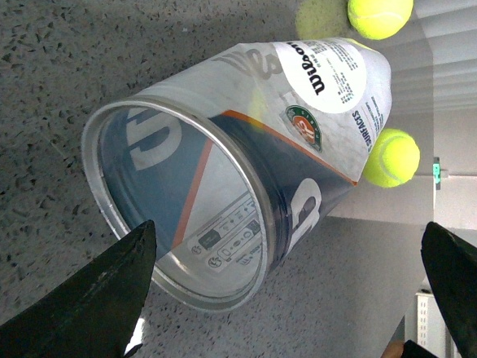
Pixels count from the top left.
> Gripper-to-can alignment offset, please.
Left: 1.3 centimeters, then up: 2.4 centimeters.
